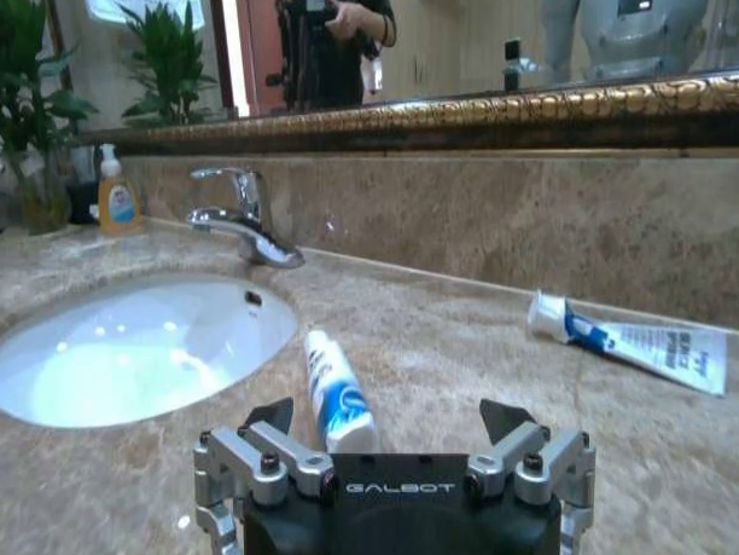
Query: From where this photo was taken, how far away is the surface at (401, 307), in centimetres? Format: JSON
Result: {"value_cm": 47.2}
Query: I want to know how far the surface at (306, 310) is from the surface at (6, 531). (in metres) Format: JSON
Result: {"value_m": 0.306}
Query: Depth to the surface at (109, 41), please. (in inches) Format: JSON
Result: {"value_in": 51.4}
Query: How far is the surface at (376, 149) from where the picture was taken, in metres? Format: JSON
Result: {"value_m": 0.570}
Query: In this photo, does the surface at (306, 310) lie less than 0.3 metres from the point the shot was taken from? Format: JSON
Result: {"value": false}
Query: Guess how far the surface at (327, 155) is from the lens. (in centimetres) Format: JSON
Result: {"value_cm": 61.9}
